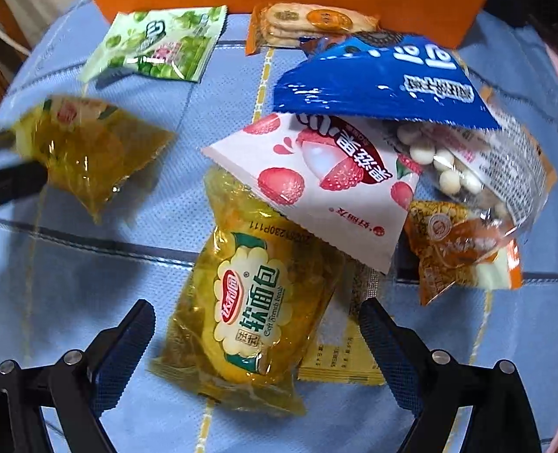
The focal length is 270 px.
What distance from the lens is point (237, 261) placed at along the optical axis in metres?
0.10

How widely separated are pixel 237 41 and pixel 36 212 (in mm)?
185

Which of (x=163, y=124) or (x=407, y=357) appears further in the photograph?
(x=163, y=124)

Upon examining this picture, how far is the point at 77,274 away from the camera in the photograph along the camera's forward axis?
0.12 metres

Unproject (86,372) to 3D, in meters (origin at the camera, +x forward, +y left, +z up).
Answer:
(0.056, 0.056, -0.044)

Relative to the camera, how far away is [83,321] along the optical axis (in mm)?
116

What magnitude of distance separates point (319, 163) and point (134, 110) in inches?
4.90

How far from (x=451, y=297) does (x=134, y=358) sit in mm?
148

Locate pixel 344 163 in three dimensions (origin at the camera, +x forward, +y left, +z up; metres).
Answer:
(0.102, -0.026, 0.024)

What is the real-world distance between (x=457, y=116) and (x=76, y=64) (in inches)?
11.13

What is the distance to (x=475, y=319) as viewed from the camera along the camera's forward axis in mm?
112

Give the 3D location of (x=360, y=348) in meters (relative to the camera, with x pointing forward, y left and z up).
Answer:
(0.108, -0.037, -0.054)

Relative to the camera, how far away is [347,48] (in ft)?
0.30

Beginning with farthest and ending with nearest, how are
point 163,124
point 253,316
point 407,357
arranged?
point 163,124 > point 253,316 > point 407,357

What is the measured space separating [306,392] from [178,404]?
65 mm

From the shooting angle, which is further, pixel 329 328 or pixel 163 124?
pixel 163 124

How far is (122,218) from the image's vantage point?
0.418 ft

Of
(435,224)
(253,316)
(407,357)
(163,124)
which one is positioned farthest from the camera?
(163,124)

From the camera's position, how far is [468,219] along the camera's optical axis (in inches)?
4.30

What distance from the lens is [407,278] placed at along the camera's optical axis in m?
0.12

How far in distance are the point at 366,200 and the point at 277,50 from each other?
12.0 centimetres

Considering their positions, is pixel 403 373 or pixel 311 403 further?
pixel 311 403

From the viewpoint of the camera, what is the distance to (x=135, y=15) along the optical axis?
0.490 feet
